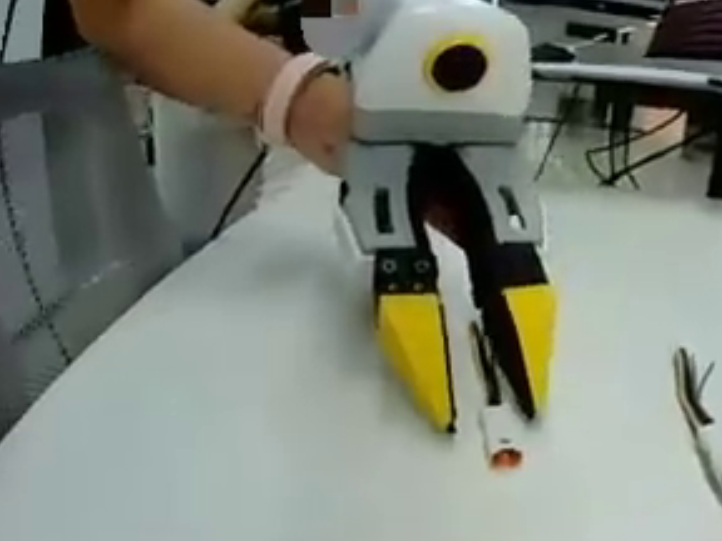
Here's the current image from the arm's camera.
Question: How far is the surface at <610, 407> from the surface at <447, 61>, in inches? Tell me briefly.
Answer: The surface at <610, 407> and the surface at <447, 61> sit about 6.0 in from each other.

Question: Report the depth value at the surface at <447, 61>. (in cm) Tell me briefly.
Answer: Measured from the camera, the surface at <447, 61> is 20.0 cm away.

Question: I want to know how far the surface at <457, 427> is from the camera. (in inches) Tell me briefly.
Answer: The estimated depth of the surface at <457, 427> from the camera is 7.1 in.

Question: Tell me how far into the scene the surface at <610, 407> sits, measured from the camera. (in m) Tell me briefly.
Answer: The surface at <610, 407> appears at a camera distance of 0.181 m.

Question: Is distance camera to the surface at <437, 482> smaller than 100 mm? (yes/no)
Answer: no

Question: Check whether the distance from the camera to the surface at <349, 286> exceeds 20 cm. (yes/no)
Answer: yes

